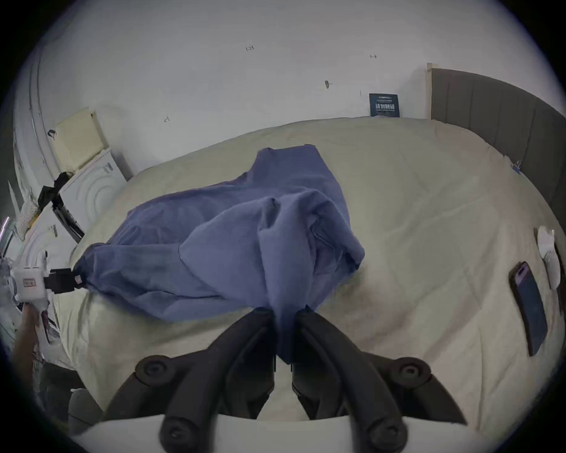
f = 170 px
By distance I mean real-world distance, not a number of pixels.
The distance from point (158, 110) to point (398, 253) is 53.4 in.
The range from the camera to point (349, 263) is 6.7 in.
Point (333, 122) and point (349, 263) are 28.3 in apart.
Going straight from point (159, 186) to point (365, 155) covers 27.7 in.
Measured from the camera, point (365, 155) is 14.0 in away.
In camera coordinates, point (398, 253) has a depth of 6.9 in.
